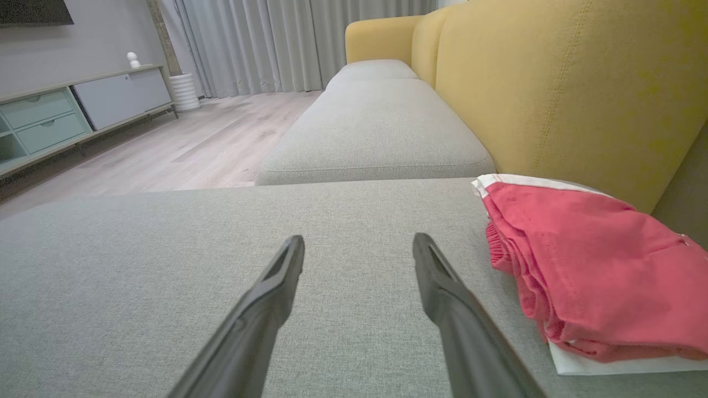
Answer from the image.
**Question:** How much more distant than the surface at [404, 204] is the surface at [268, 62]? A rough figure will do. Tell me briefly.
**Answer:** 298 cm behind.

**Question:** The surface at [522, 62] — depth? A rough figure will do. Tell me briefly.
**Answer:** Approximately 52 cm.

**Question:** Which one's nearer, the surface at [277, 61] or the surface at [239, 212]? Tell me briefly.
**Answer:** The surface at [239, 212] is nearer.

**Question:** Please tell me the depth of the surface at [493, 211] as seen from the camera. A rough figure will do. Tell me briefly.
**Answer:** Close to 23 cm.

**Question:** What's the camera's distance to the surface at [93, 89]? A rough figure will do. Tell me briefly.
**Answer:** That's 183 cm.

